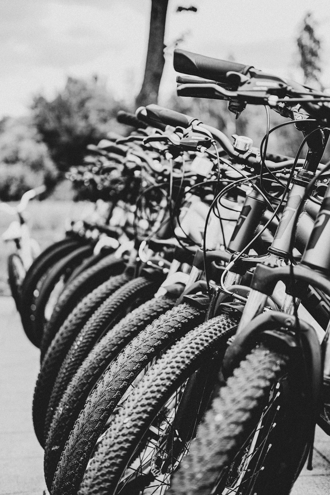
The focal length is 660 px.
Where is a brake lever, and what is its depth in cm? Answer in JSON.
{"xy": [162, 140], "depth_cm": 132.1}
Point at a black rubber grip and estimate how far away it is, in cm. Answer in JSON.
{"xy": [206, 65], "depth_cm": 99.5}
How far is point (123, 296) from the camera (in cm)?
141.9
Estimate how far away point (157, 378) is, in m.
1.038
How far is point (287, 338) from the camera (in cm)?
96.3
